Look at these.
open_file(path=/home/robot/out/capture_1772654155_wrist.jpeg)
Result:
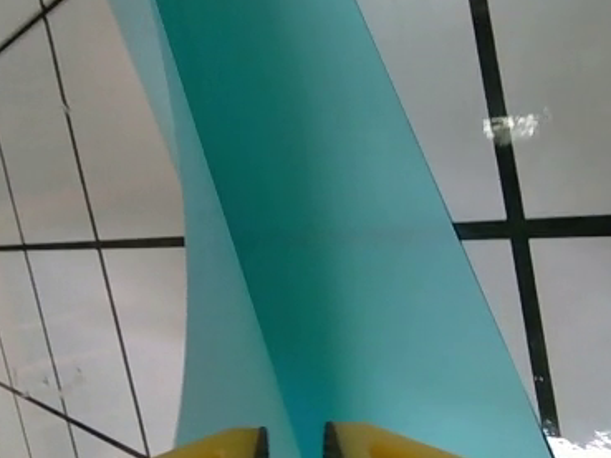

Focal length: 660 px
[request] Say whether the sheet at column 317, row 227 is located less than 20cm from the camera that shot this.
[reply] yes
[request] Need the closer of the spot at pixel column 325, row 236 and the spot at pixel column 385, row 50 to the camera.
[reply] Looks like the spot at pixel column 385, row 50.
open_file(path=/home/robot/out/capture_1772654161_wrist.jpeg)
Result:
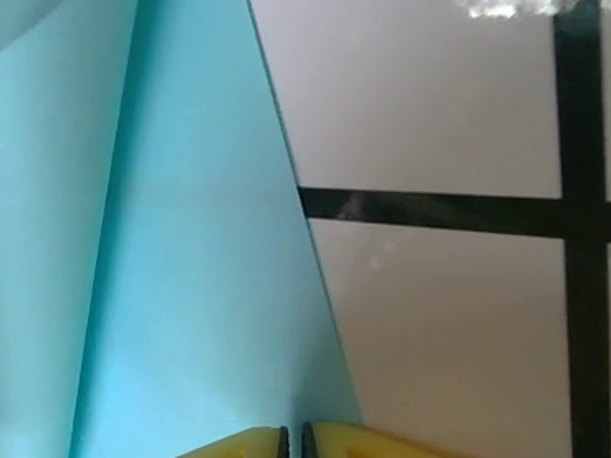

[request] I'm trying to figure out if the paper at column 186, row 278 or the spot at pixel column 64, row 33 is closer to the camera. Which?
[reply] The spot at pixel column 64, row 33, it seems.
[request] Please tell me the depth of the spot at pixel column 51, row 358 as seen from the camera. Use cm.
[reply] About 10.9cm from the camera.
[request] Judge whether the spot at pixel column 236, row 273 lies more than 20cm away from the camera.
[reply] no
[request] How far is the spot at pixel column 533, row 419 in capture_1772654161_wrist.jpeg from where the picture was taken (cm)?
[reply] Its depth is about 7.1cm.
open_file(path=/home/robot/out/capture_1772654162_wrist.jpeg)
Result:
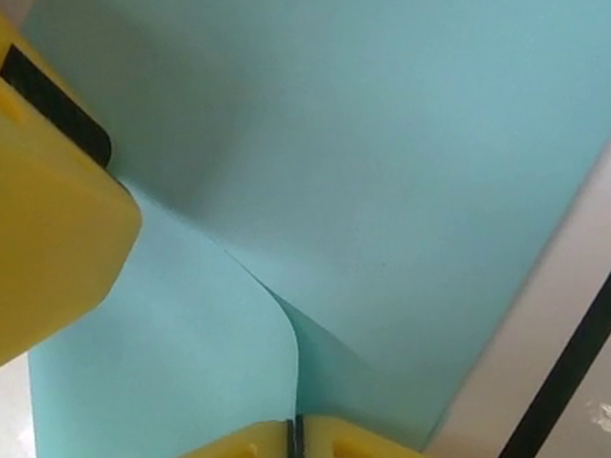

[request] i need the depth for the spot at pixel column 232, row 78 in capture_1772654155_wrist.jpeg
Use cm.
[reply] 18.4cm or so.
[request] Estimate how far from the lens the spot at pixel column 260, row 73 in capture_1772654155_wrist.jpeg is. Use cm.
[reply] I'd say 17.4cm.
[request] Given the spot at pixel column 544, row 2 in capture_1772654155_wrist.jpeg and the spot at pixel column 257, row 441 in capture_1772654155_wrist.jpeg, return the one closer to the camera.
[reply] Should be the spot at pixel column 257, row 441 in capture_1772654155_wrist.jpeg.
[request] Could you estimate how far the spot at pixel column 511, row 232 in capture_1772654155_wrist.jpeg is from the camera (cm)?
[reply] About 13.0cm.
